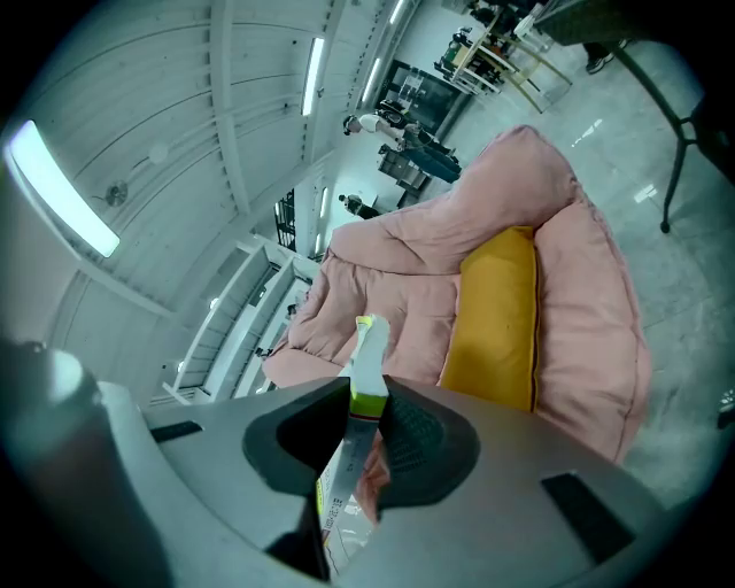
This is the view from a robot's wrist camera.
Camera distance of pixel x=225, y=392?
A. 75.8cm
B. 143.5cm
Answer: B
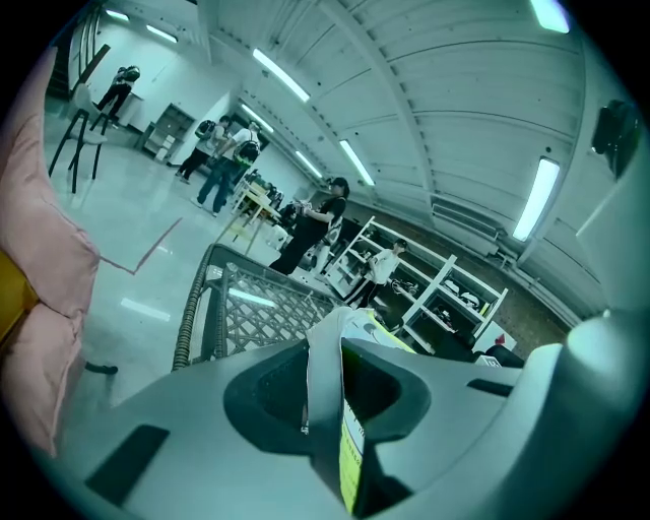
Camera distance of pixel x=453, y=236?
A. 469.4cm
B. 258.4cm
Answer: B
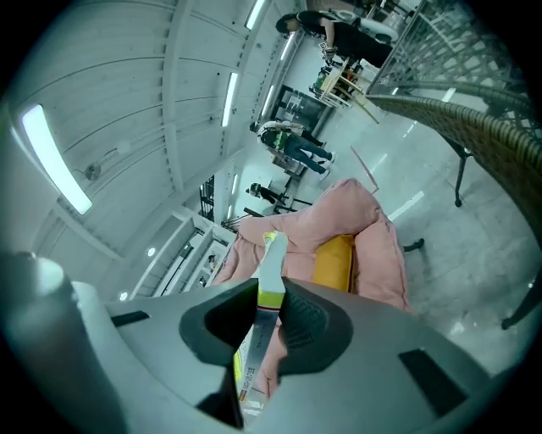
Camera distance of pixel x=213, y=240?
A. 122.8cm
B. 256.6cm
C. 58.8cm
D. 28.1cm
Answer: B
